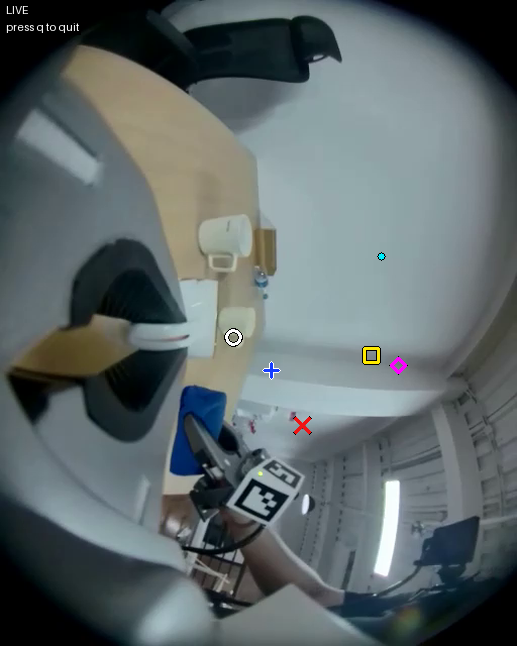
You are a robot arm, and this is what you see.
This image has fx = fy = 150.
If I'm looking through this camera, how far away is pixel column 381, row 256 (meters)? 0.638
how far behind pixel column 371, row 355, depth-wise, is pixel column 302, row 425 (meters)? 1.205
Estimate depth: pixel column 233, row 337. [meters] 0.549
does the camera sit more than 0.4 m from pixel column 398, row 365 Yep.
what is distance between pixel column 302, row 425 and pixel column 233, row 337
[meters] 2.481
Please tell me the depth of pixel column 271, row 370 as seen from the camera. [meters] 1.161
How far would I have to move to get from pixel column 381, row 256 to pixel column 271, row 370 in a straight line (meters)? 1.045
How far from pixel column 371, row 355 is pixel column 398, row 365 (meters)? 0.342
